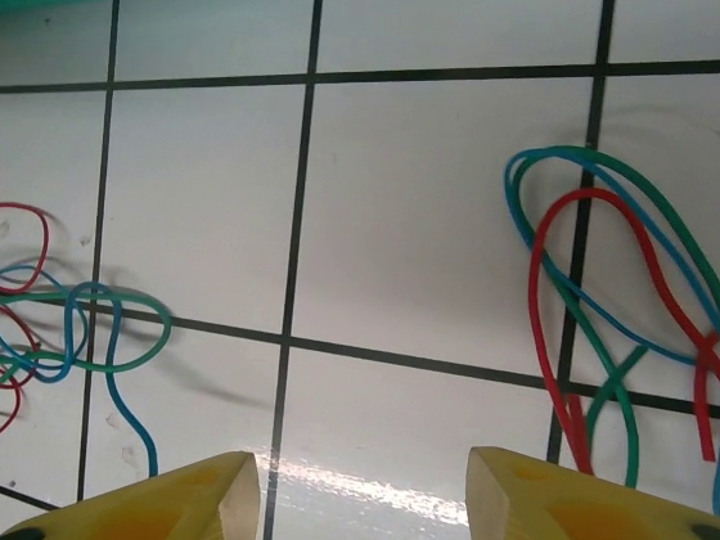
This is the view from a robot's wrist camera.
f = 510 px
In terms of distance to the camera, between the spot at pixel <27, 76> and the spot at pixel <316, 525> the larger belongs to the spot at pixel <27, 76>.
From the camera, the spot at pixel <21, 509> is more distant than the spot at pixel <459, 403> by 6.9 centimeters.
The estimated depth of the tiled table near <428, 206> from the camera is 17.8 centimeters.
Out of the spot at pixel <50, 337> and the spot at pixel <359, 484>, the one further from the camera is the spot at pixel <50, 337>.
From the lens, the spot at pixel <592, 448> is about 15.9 centimeters away.
